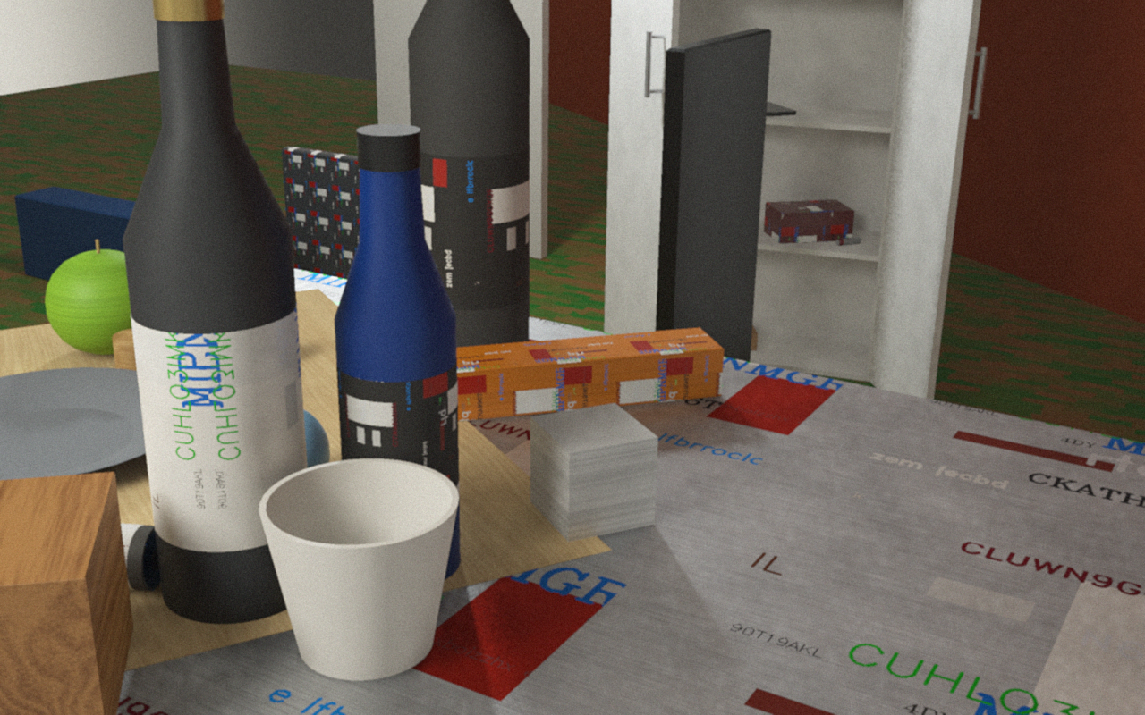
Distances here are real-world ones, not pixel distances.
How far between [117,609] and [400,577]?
0.431ft

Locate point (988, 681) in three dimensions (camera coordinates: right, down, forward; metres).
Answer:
(0.192, 0.149, 0.599)

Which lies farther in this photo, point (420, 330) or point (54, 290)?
point (54, 290)

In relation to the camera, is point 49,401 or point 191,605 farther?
point 49,401

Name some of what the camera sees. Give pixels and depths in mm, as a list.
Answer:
- cube [593, 471]: 709 mm
- bottle [212, 333]: 583 mm

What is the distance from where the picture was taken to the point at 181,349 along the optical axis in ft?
1.92

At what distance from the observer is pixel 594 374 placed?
0.89 m

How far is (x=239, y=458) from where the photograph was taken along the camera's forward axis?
607mm

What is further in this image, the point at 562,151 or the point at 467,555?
the point at 562,151

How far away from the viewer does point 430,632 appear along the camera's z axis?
1.992 feet

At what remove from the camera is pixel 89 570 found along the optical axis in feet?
1.71

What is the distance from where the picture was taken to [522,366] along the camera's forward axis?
2.853 feet

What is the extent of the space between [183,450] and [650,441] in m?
0.25

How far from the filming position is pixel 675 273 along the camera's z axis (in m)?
2.02

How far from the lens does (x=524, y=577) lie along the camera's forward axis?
26.81 inches

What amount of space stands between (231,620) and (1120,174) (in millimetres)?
2831

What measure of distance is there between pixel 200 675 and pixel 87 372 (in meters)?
0.37

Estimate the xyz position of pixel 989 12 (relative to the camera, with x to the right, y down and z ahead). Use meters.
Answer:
(1.061, -0.879, 3.308)
